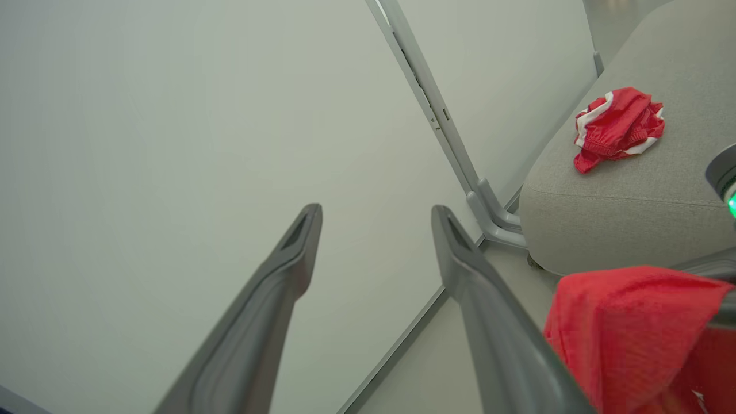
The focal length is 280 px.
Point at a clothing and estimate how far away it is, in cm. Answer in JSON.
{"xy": [619, 124], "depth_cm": 46.6}
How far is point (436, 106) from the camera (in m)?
0.80
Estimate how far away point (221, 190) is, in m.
0.54
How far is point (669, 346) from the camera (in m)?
0.14
